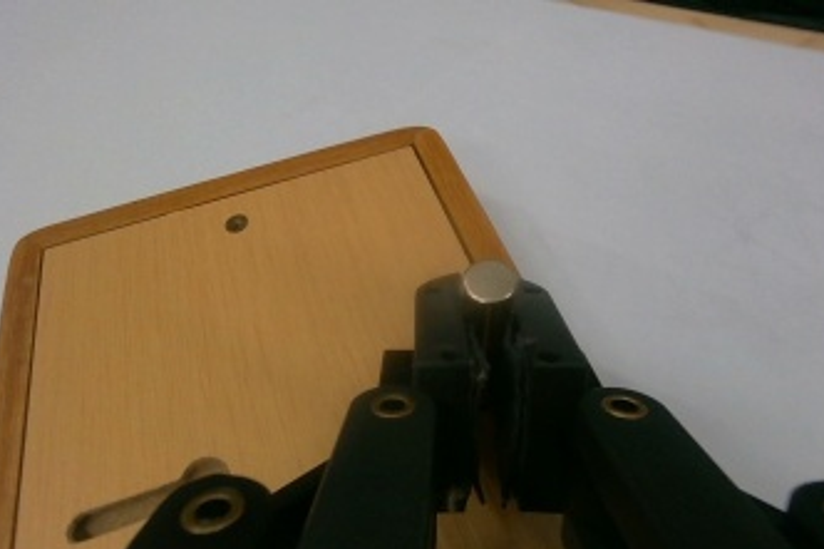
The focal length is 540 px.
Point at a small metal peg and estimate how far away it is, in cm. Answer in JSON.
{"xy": [490, 284], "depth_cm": 8.8}
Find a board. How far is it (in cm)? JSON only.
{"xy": [222, 361], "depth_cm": 10.2}
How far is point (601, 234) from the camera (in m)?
0.17
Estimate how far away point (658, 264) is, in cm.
16.6
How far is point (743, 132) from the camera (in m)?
0.20
